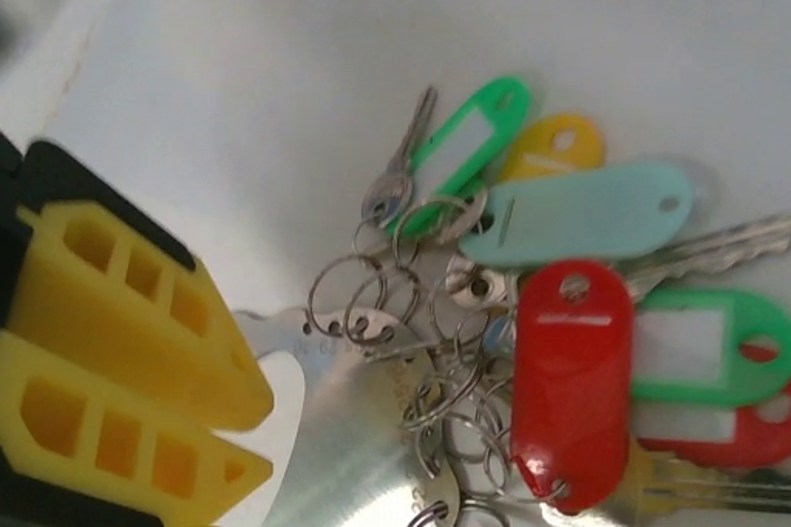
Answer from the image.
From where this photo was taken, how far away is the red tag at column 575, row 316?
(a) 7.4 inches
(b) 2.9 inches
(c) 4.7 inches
(c) 4.7 inches
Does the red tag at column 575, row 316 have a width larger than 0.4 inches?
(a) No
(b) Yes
(b) Yes
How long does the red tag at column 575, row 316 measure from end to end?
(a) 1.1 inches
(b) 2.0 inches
(b) 2.0 inches
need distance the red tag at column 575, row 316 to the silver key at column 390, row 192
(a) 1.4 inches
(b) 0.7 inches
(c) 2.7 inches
(c) 2.7 inches
